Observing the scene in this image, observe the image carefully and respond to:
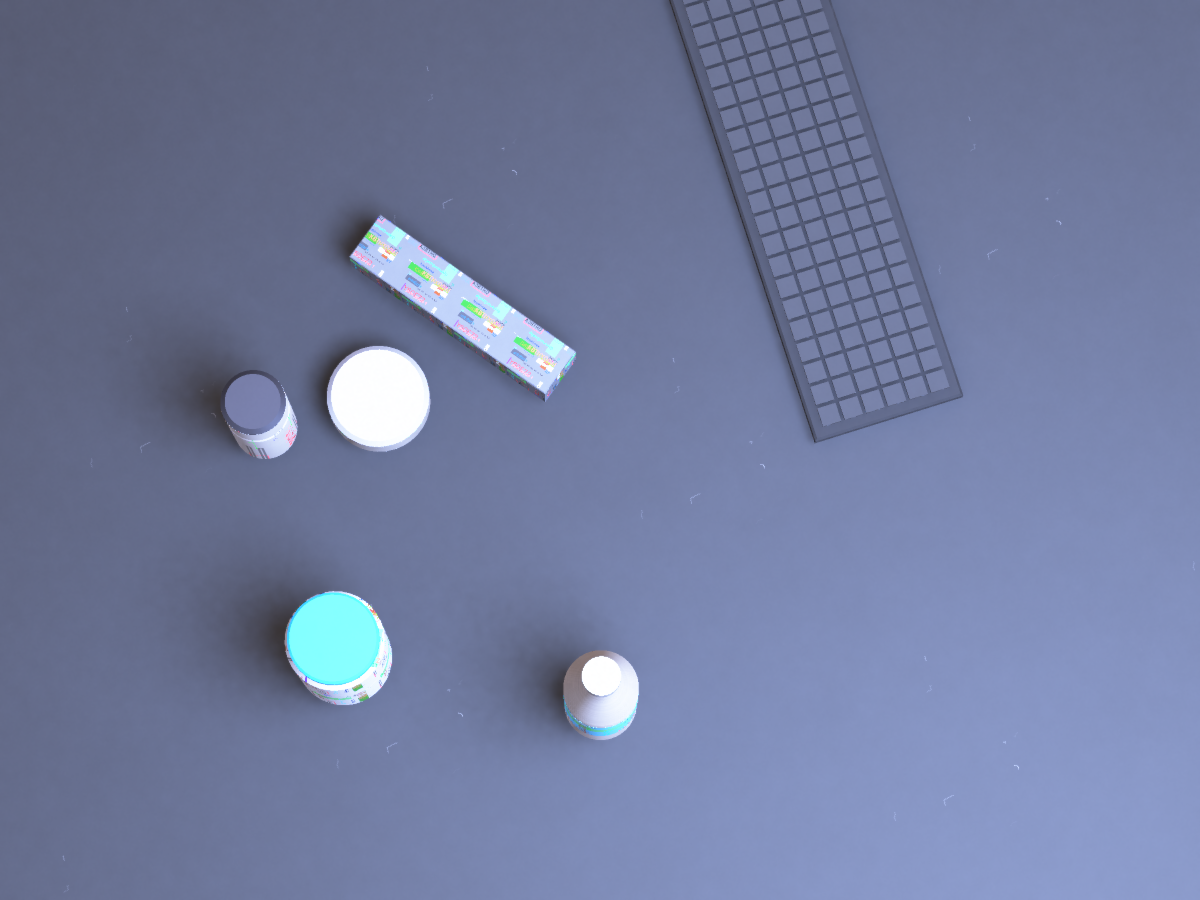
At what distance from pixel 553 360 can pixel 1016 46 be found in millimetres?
484

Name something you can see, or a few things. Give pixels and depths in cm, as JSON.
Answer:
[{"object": "keyboard", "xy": [818, 210], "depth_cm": 331.8}, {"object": "bottle", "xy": [600, 694], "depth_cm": 303.9}]

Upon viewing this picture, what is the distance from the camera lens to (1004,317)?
332.2cm

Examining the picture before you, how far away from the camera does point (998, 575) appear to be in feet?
10.785

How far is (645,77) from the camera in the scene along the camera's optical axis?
3353 mm

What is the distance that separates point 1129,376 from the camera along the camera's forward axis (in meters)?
3.314

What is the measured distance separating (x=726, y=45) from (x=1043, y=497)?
0.466 metres

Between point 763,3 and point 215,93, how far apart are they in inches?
18.55

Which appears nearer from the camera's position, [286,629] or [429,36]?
[286,629]

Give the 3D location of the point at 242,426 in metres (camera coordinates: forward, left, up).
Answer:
(3.169, 0.287, 0.019)

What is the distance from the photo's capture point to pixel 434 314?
3.277 metres

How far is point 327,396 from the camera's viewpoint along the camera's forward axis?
3277 millimetres

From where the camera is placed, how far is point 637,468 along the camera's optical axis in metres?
3.301

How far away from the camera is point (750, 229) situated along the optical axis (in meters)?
3.319

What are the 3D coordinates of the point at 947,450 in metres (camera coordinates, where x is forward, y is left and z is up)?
(3.304, -0.291, 0.000)

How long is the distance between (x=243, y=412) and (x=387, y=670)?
0.818 feet
